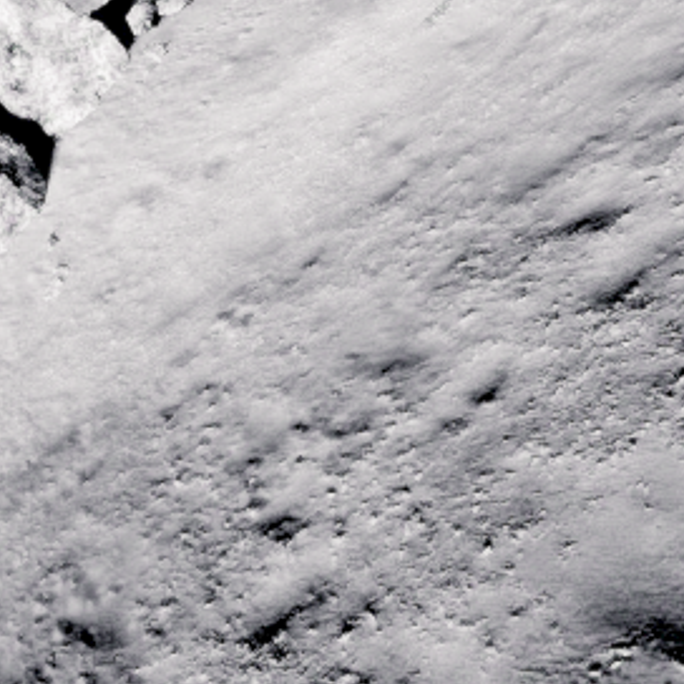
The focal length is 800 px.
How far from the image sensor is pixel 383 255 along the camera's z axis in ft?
32.1

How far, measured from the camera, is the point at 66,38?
59.3 ft

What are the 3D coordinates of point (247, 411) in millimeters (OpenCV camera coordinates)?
(-1156, 804, 9419)

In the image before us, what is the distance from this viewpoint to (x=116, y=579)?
8.72m

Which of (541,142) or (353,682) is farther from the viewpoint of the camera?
(541,142)

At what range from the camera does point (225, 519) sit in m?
8.39

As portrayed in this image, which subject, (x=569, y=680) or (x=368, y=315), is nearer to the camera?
(x=569, y=680)

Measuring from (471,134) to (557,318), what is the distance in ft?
12.4

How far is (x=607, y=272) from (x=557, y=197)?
1406 mm

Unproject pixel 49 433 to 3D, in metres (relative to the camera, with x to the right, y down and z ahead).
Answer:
(-4.57, 1.41, 12.01)

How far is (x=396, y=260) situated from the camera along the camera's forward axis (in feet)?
31.4

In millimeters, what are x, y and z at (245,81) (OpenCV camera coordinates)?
(-1897, -4939, 14998)

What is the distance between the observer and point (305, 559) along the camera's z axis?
7345 mm

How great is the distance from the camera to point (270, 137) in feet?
44.5

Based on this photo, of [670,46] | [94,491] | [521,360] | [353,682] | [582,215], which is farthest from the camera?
[94,491]

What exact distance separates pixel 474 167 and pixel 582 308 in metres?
3.12

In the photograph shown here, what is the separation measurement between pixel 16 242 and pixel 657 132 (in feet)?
41.6

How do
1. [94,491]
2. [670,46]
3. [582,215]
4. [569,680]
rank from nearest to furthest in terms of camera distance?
[569,680] → [582,215] → [670,46] → [94,491]

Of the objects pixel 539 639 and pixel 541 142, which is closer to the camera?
pixel 539 639

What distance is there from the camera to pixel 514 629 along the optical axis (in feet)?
18.5

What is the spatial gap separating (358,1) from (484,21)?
321cm

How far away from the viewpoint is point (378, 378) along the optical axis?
8.37 m

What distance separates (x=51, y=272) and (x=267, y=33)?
6276mm
